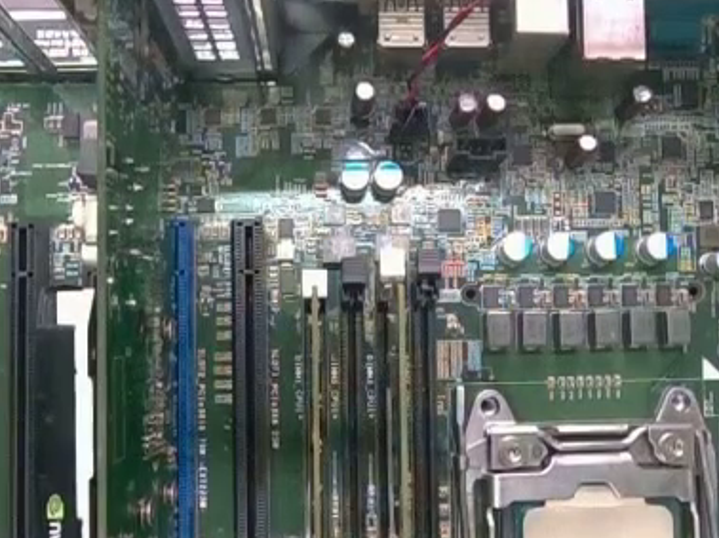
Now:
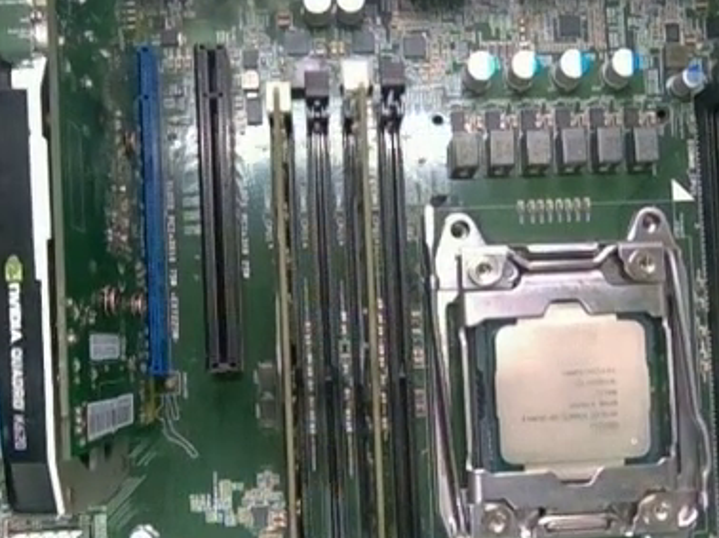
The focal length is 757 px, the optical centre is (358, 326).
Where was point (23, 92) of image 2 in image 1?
[70, 328]
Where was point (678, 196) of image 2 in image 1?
[708, 375]
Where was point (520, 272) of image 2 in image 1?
[549, 453]
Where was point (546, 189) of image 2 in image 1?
[577, 365]
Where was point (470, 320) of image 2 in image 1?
[498, 502]
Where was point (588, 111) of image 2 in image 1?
[621, 288]
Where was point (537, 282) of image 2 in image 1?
[566, 463]
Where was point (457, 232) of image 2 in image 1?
[487, 408]
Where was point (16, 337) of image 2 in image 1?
out of view
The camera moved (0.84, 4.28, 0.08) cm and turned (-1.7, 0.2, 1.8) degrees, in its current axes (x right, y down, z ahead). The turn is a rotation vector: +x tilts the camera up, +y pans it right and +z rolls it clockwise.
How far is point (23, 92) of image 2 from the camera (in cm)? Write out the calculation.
Match in image 1: (70, 328)
Lens distortion: small
With the camera's turn undone = (70, 328) rotated by (1.7, -0.2, -1.8) degrees = (67, 315)
Disparity in y = 315 − 92 = 223 px
Pixels from centre = 315 − 326 = -11 px
Depth = (focal length × move down − pixels from centre × move ahead) ÷ disparity = (757 × 4.28 − (-11) × 0.08) ÷ 223 = (3239.96 − (-0.88)) ÷ 223 = 3240.84 ÷ 223 = 14.5 cm
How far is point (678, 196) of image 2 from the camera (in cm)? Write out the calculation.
Match in image 1: (708, 375)
Lens distortion: small
With the camera's turn undone = (708, 375) rotated by (1.7, -0.2, -1.8) degrees = (705, 341)
Disparity in y = 341 − 196 = 145 px
Pixels from centre = 341 − 326 = 15 px
Depth = (focal length × move down − pixels from centre × move ahead) ÷ disparity = (757 × 4.28 − 15 × 0.08) ÷ 145 = (3239.96 − 1.2) ÷ 145 = 3238.76 ÷ 145 = 22.3 cm
